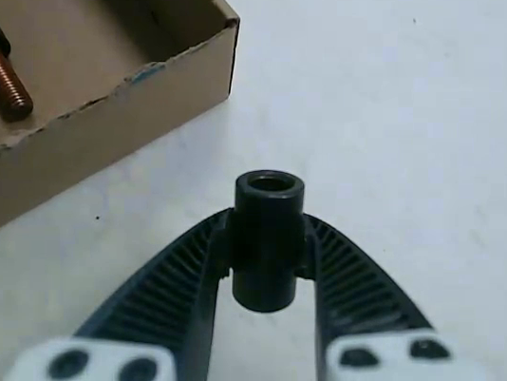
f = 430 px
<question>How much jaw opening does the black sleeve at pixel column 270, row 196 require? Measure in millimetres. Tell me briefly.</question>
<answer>21 mm or so.</answer>
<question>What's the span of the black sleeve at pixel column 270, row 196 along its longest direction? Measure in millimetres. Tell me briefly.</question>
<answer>Looks like 42 mm.</answer>
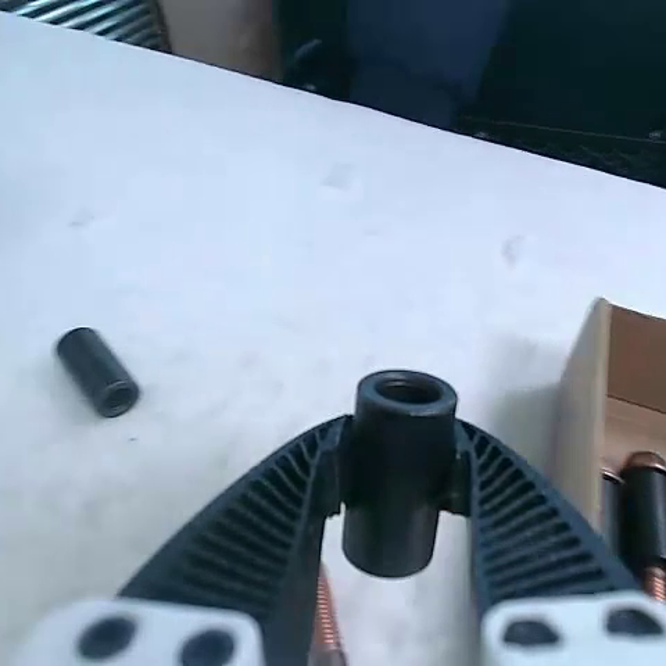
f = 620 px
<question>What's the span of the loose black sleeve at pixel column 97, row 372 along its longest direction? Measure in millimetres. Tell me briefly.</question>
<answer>Looks like 41 mm.</answer>
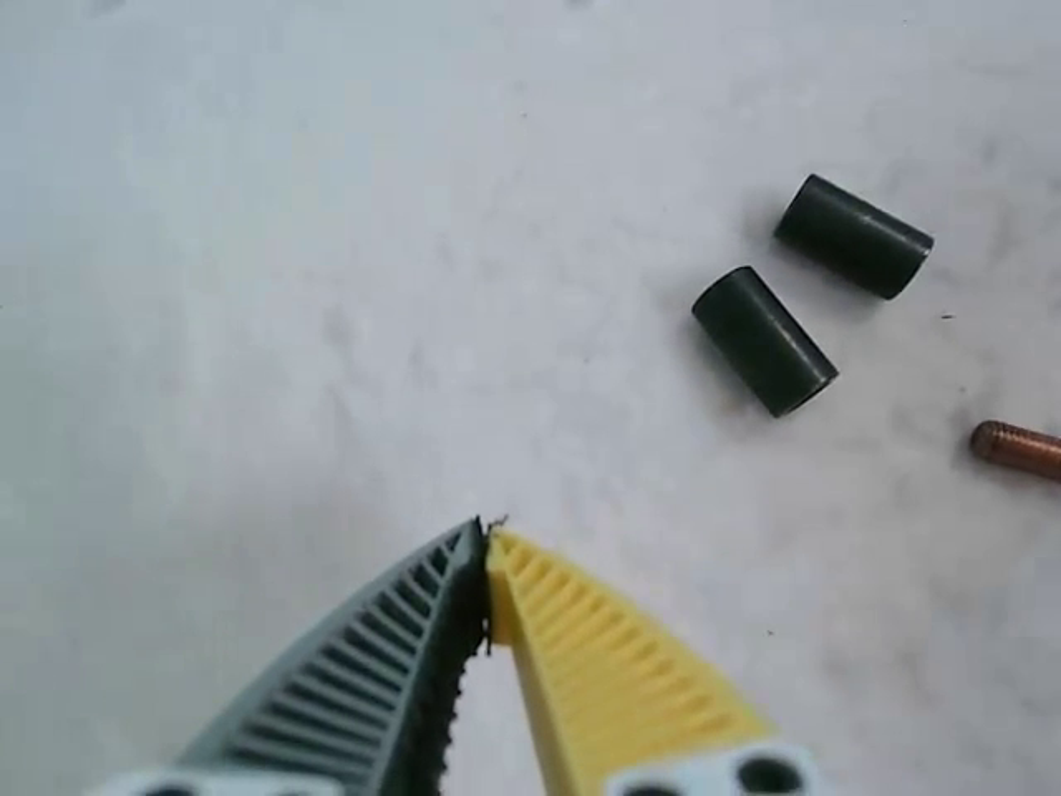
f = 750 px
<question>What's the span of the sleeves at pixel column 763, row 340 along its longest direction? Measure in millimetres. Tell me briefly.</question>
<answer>Looks like 36 mm.</answer>
